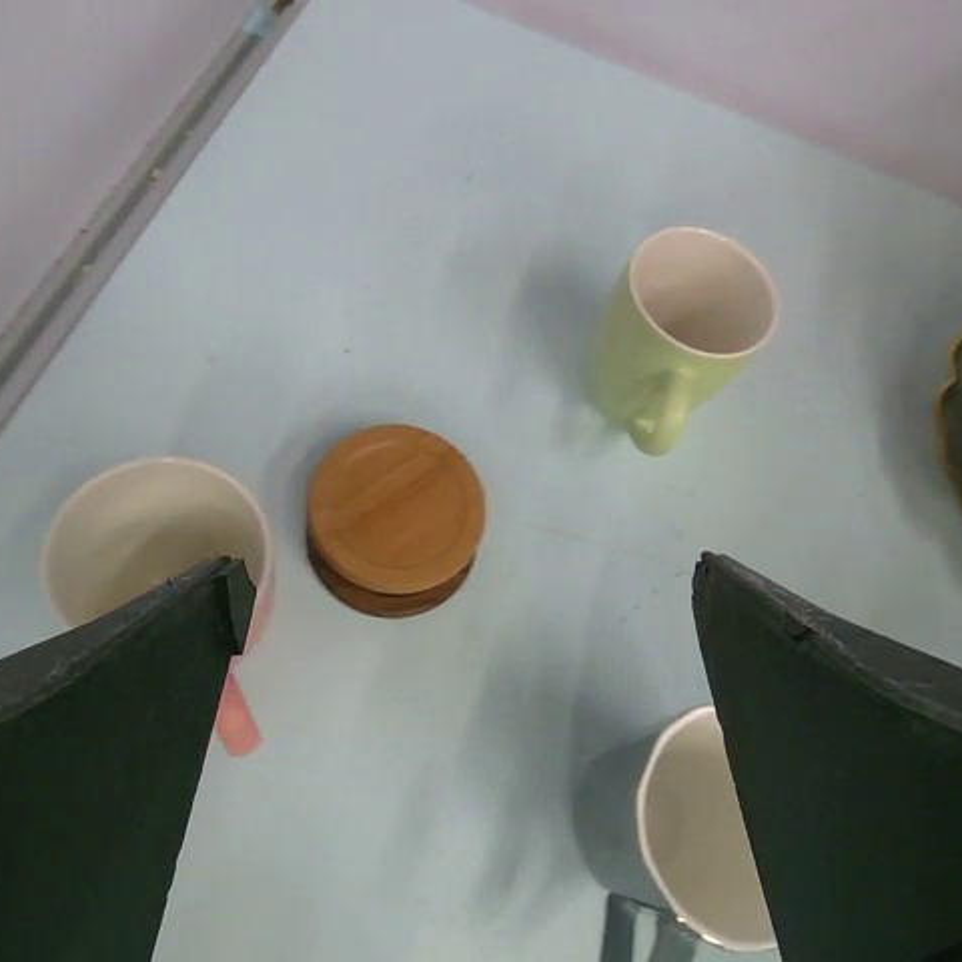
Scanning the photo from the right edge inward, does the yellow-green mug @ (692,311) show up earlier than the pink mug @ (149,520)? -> Yes.
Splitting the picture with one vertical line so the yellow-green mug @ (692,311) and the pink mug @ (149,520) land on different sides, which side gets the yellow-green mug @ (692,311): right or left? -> Right.
